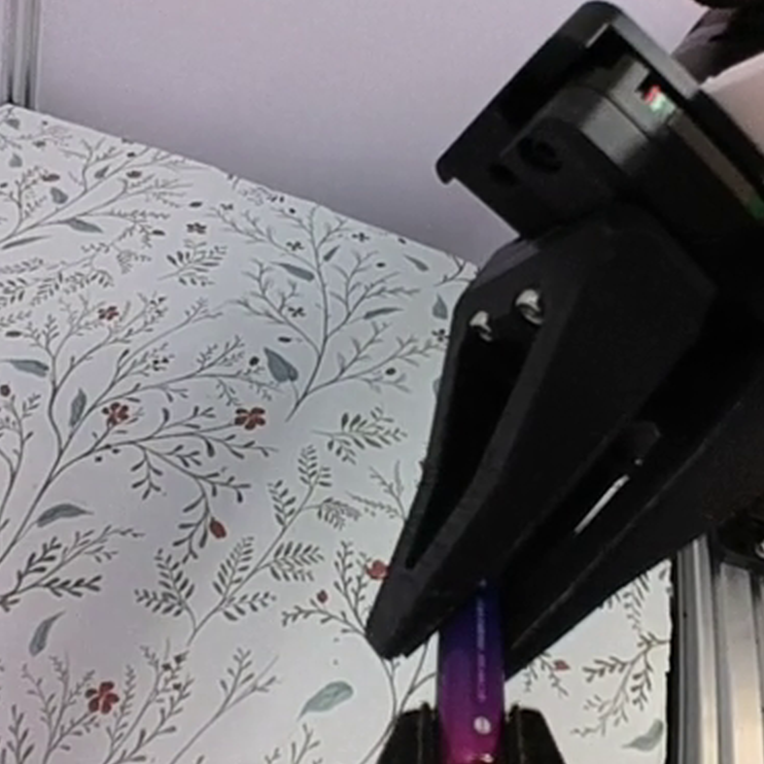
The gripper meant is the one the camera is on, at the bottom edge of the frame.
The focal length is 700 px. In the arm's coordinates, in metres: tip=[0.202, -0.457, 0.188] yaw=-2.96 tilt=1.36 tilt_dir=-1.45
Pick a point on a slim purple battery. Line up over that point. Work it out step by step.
Slim purple battery: at (468, 641)
Going straight down, the gripper lands at: (469, 735)
Offset right in the image ≈ -0.002 m
Offset up in the image ≈ 0.013 m
Image right, in the arm's axes = (cos(yaw), sin(yaw)) = (cos(-2.96), sin(-2.96)) = (-0.984, -0.181)
Image up, in the arm's axes = (-sin(yaw), cos(yaw)) = (0.181, -0.984)
Move = offset right * image right + offset up * image up = -0.002 * (-0.984, -0.181) + 0.013 * (0.181, -0.984) = (0.004, -0.012) m
New position = tip + move = (0.202, -0.457) + (0.004, -0.012) = (0.206, -0.469) m
Distance to move = sqrt(0.004^2 + (-0.012)^2) = 0.013 m
Lined up to begin with (within 0.02 m)? 0.013 < 0.02, so yes
